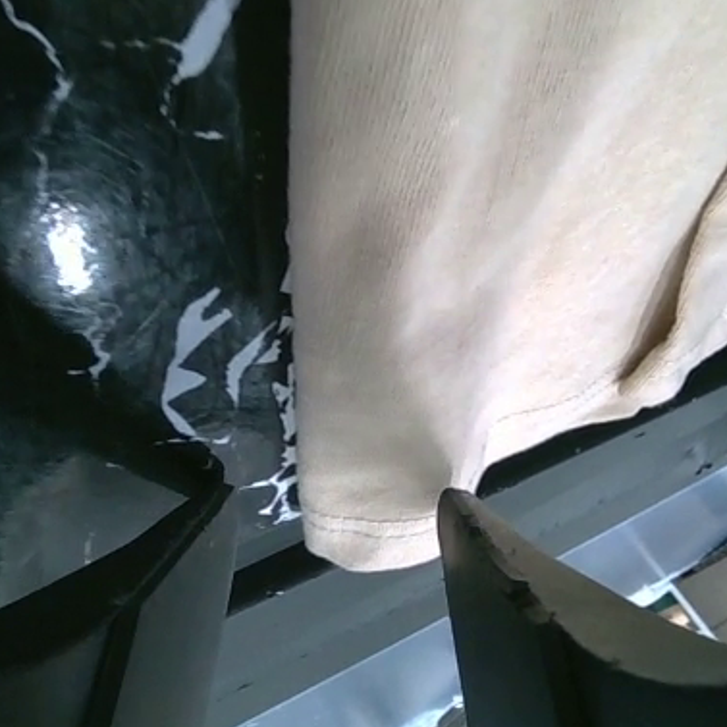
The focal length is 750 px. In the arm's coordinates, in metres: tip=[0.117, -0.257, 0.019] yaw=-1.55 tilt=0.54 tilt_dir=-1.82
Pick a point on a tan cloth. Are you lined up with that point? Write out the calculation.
Tan cloth: at (589, 153)
Where the gripper would land: (330, 497)
Gap right in the image ≈ 0.048 m
Gap up in the image ≈ 0.061 m
Image right, in the arm's axes = (cos(yaw), sin(yaw)) = (cos(-1.55), sin(-1.55)) = (0.021, -1.000)
Image up, in the arm's axes = (-sin(yaw), cos(yaw)) = (1.000, 0.021)
Move = gap right × image right + gap up × image up = 0.048 × (0.021, -1.000) + 0.061 × (1.000, 0.021) = (0.062, -0.047) m
Goal = tip + move = (0.117, -0.257) + (0.062, -0.047) = (0.179, -0.304) m
Length of the move = √(0.062² + (-0.047)²) = 0.078 m
Lined up (within 0.02 m)? 0.078 ≥ 0.02, so no
